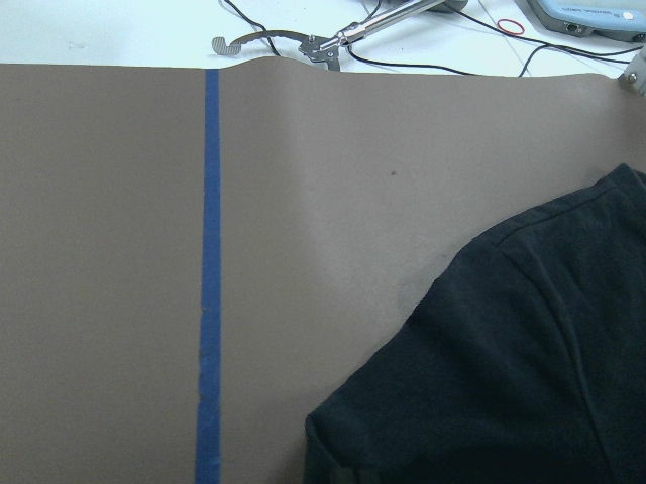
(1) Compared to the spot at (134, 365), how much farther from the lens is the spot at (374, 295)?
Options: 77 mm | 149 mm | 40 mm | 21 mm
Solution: 40 mm
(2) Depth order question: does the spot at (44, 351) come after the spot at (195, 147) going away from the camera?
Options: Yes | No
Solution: No
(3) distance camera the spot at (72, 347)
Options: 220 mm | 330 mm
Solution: 220 mm
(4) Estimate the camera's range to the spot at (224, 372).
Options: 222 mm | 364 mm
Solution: 222 mm
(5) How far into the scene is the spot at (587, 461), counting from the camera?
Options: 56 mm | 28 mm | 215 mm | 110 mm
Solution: 215 mm
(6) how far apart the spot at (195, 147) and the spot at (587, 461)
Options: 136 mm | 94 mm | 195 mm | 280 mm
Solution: 280 mm
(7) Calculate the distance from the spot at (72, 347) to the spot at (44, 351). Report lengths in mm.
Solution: 12 mm
